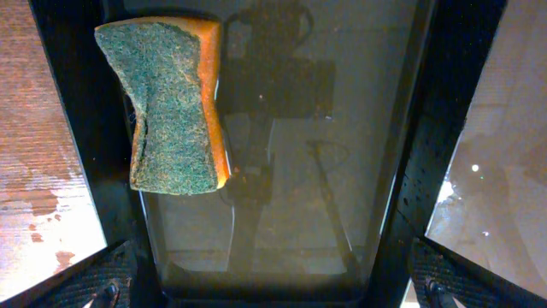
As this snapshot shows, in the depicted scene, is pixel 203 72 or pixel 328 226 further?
pixel 328 226

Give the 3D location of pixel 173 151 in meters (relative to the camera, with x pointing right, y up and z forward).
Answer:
(-0.050, 0.001, 0.138)

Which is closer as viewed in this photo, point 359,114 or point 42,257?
point 359,114

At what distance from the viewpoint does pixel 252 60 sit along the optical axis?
15.8cm

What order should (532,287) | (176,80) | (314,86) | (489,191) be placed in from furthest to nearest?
1. (532,287)
2. (489,191)
3. (314,86)
4. (176,80)

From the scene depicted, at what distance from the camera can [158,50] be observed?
0.120m

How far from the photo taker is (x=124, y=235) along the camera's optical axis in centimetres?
17.7

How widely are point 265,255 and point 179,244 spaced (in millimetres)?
68

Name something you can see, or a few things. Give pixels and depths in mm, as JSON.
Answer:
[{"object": "narrow black tray", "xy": [359, 128], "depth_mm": 175}, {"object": "green-and-yellow sponge", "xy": [171, 108], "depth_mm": 130}]

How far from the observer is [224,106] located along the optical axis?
0.555 ft

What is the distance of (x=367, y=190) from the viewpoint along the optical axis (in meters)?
0.195

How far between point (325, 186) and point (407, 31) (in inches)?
4.20

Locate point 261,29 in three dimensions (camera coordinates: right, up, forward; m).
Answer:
(-0.007, 0.068, 0.151)

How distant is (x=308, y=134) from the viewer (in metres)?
0.177

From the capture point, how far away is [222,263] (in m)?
0.225

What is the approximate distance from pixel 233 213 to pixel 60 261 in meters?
0.154

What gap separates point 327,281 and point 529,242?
160 millimetres

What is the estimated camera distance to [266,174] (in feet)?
0.622
